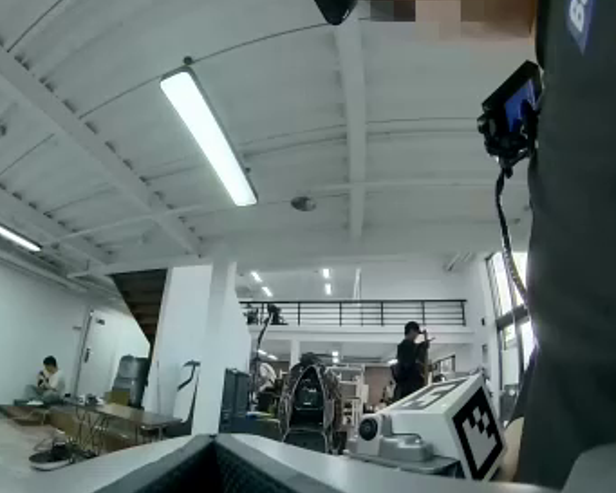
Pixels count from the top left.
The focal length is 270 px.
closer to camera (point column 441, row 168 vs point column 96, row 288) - Point column 441, row 168
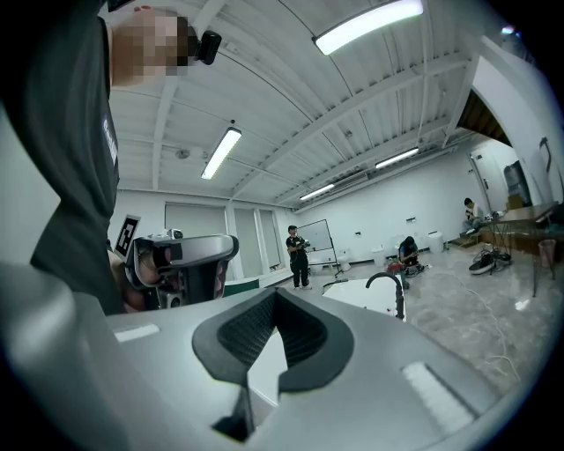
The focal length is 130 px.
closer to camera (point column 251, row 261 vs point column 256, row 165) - Point column 256, row 165
